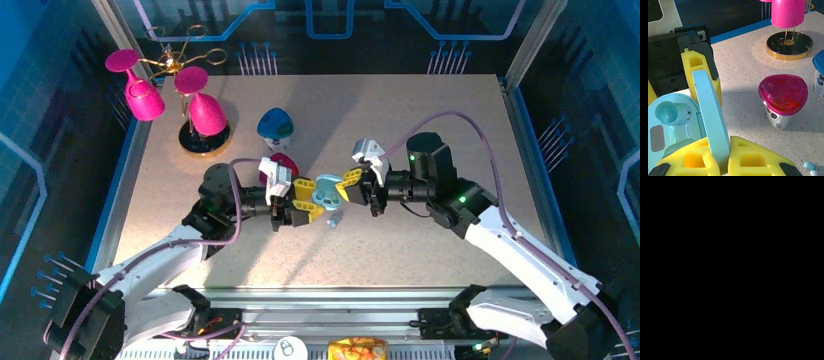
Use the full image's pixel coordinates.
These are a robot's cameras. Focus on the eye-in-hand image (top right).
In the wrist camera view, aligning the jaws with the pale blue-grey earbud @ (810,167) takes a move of 16.7 cm to the right and 20.4 cm down.
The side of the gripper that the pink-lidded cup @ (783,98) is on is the right.
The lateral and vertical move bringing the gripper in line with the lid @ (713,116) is 0.5 cm to the left and 2.6 cm up.
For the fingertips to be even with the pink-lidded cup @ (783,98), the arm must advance 20.3 cm.
